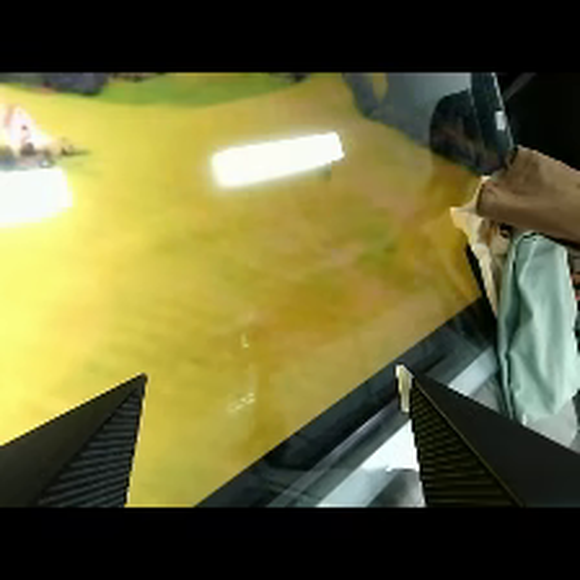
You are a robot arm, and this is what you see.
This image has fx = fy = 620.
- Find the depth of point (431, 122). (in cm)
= 94.9
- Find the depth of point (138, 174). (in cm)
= 53.3
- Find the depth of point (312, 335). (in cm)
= 67.5
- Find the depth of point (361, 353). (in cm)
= 73.8
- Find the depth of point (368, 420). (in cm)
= 73.1
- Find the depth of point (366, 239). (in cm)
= 77.8
